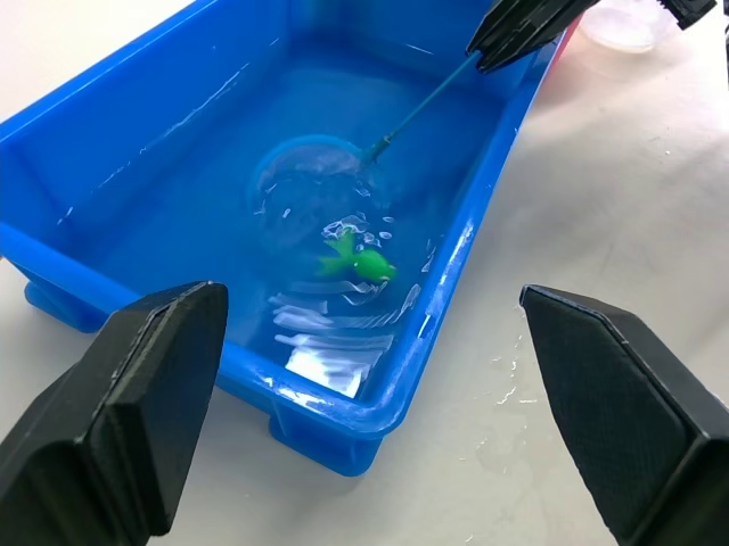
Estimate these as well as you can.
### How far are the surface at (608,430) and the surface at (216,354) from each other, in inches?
They're about 2.8 inches apart.

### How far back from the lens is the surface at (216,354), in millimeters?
Roughly 92 millimeters.

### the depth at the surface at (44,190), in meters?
About 0.192 meters.

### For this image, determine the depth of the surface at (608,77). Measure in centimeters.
Around 39.2 centimeters.

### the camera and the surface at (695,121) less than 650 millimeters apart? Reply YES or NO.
YES

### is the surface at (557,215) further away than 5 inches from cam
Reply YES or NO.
YES

